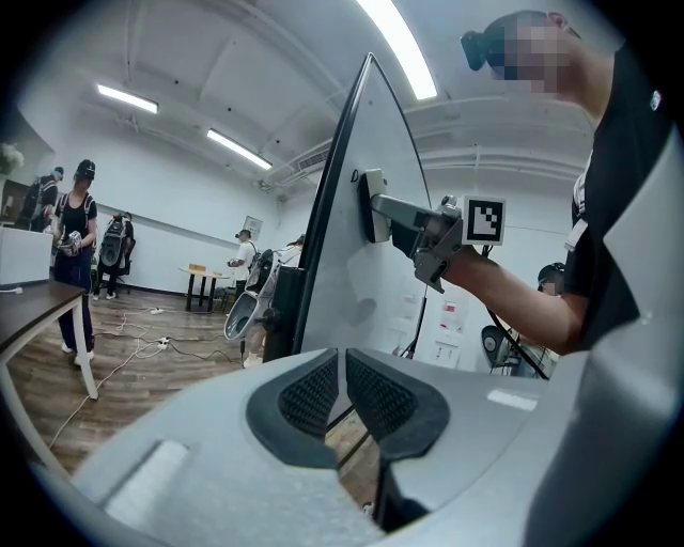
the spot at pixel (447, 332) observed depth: 162.1 centimetres
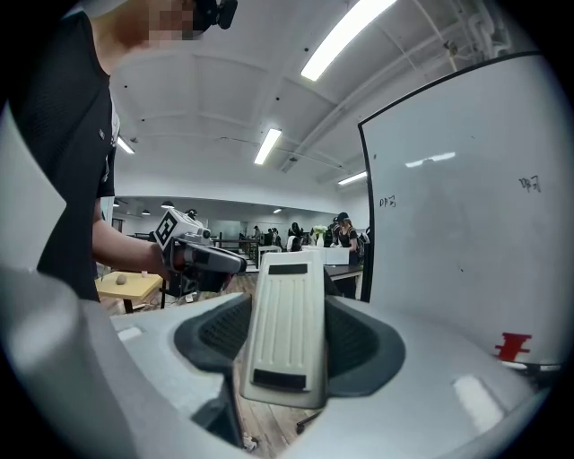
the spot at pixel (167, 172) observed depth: 348.4 centimetres
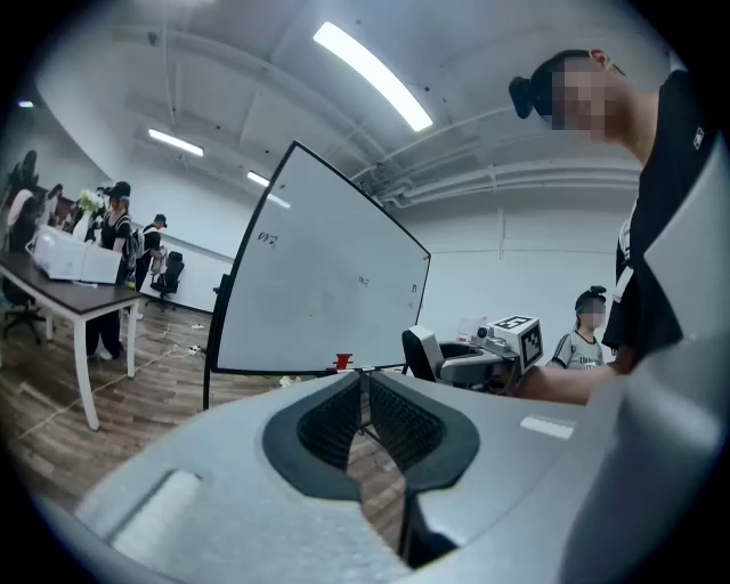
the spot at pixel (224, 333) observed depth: 49.2 centimetres
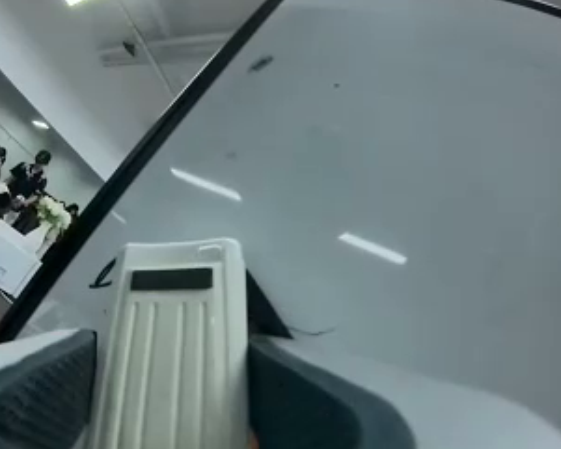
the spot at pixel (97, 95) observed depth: 373.0 centimetres
